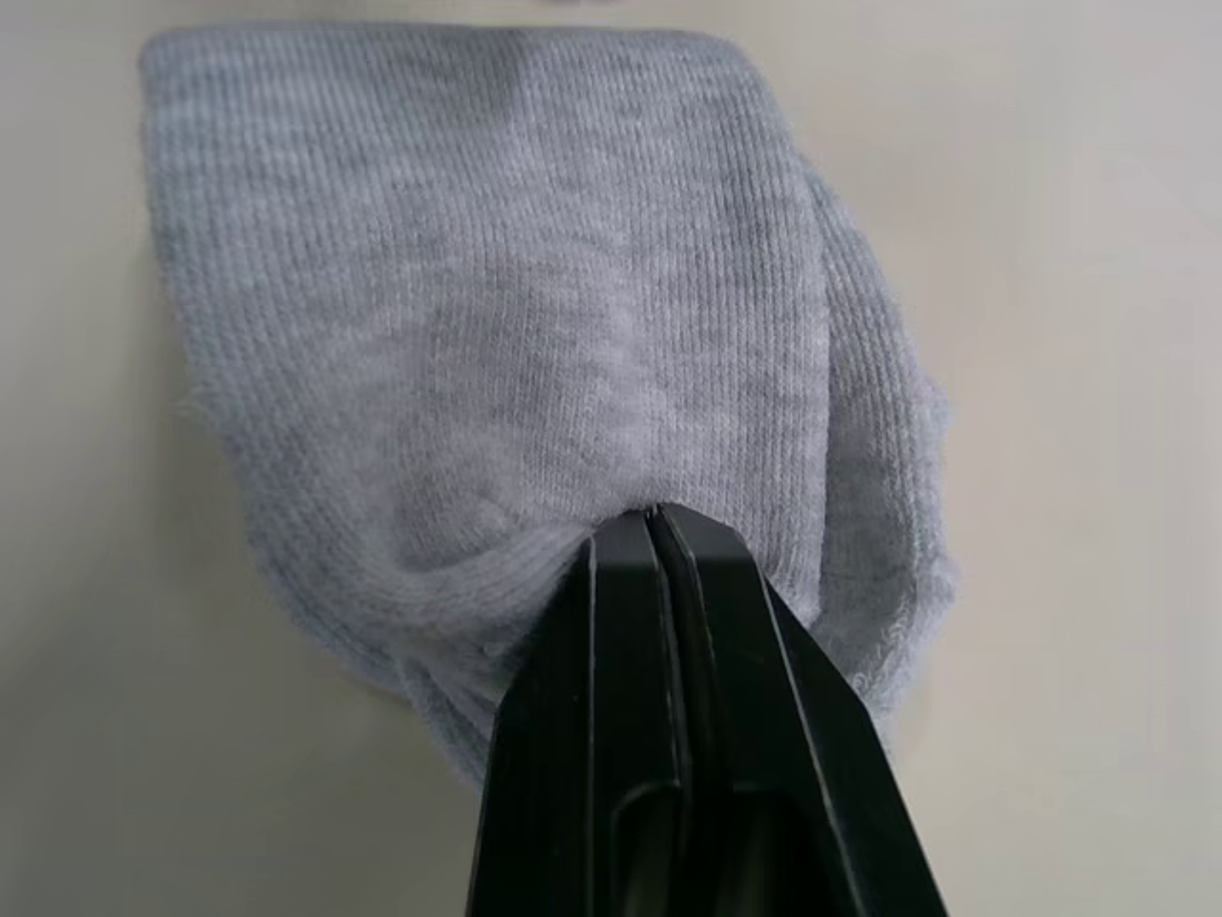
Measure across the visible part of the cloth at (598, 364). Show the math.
True size ≈ 9.1 cm
Edges: (210, 424), (898, 318)
Apparent size = √((898 − 210)² + (424 − 318)²) = 696 px
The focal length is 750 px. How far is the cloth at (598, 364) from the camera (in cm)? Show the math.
Distance from the camera = focal length × true size / apparent size = 750 × 9.1 / 696 = 9.8 cm
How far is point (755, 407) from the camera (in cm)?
10.3
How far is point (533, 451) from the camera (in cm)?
8.8
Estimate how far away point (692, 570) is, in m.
0.071
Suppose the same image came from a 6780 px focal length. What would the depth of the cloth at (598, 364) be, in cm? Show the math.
Distance from the camera = focal length × true size / apparent size = 6780 × 9.1 / 696 = 88.6 cm
